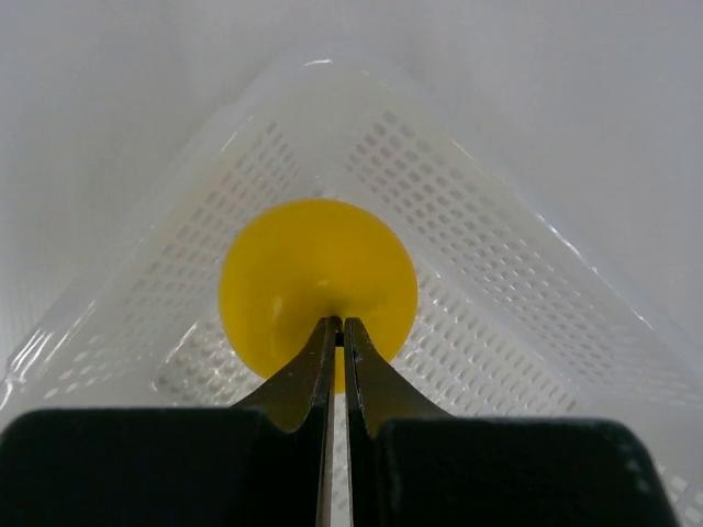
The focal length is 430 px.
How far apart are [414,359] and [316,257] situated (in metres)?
0.170

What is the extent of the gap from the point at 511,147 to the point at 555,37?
0.086 metres

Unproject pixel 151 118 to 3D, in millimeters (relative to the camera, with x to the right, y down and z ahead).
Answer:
(-125, -93, 266)

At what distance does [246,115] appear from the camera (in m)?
0.179

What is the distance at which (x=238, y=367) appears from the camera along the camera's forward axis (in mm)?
283

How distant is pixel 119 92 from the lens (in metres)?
0.262

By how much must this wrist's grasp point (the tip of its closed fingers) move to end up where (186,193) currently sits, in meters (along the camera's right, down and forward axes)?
(-0.065, -0.051, 0.030)

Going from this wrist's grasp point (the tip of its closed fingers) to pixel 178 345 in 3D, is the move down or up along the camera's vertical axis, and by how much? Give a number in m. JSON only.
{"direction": "down", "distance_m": 0.030}

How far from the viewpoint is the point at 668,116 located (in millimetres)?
324

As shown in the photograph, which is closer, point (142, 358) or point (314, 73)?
point (314, 73)

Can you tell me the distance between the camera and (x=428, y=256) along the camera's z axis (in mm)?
293

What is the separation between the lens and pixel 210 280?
0.267m

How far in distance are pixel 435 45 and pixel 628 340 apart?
0.723ft

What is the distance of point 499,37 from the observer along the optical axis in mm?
297

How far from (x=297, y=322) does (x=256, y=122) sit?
0.088m

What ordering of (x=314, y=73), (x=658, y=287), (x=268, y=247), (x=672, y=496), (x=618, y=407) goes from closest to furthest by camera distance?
(x=268, y=247), (x=314, y=73), (x=672, y=496), (x=618, y=407), (x=658, y=287)

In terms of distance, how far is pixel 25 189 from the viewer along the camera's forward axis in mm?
258

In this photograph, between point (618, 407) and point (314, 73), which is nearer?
point (314, 73)

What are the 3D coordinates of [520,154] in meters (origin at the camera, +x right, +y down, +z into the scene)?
(0.120, -0.080, 0.304)

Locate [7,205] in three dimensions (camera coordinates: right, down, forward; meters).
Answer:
(-0.208, -0.037, 0.257)

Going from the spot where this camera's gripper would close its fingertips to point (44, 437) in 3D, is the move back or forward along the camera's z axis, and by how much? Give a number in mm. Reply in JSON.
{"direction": "back", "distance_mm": 116}

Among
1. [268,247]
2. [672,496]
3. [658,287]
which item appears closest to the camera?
[268,247]

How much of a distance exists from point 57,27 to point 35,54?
0.81 inches

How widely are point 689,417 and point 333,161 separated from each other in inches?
10.39

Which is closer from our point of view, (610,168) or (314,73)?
(314,73)

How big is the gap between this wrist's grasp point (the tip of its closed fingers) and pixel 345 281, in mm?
16

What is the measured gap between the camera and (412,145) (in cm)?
20.9
